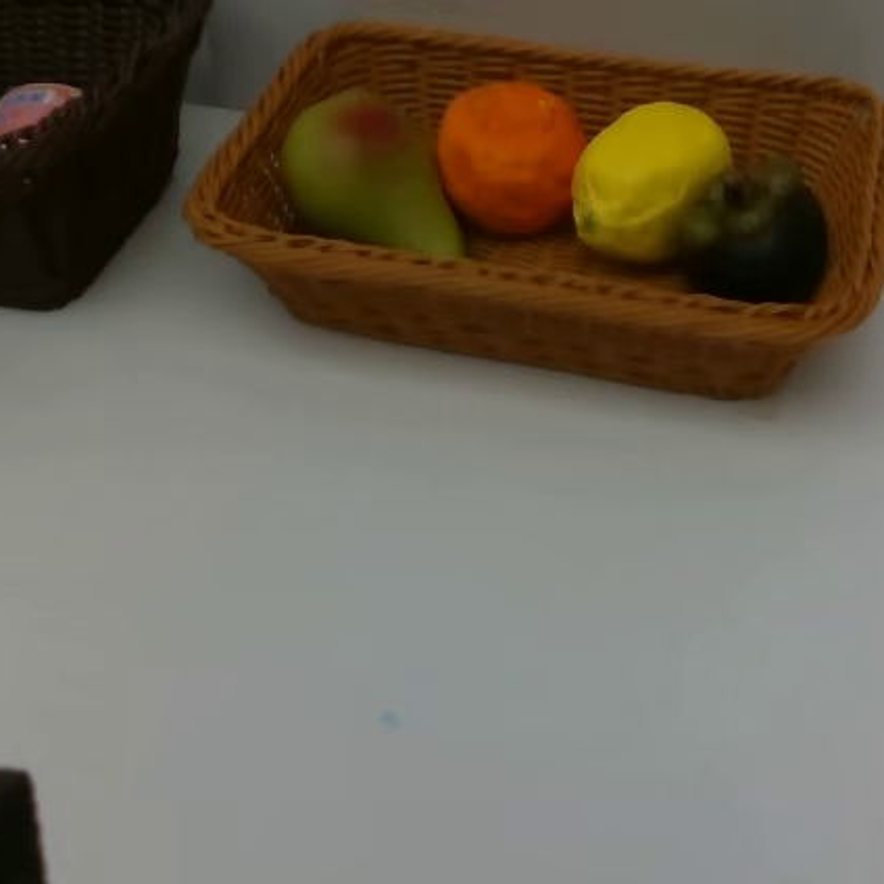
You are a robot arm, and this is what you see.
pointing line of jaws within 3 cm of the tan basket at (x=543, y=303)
No.
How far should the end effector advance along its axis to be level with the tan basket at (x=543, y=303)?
Close to 0.394 m.
